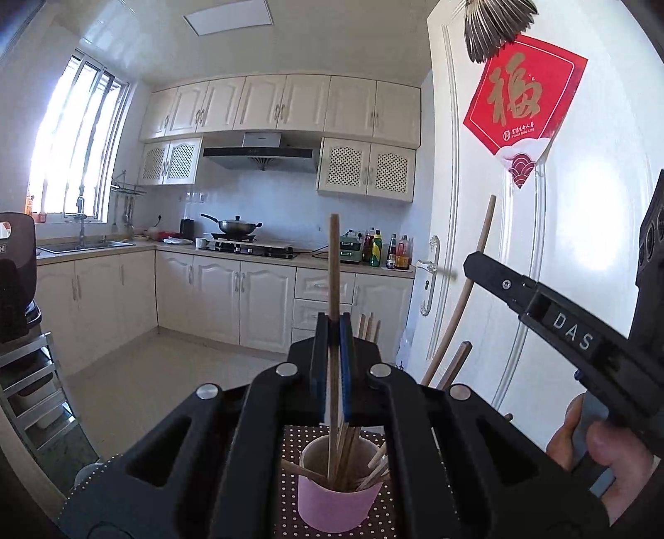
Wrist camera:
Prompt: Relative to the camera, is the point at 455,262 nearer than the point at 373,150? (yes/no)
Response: yes

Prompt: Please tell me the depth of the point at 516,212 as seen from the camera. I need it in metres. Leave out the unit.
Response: 0.38

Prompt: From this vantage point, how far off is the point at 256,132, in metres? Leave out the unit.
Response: 1.71

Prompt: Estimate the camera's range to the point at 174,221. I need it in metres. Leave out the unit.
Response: 2.07

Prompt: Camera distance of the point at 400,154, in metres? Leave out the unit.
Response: 1.77

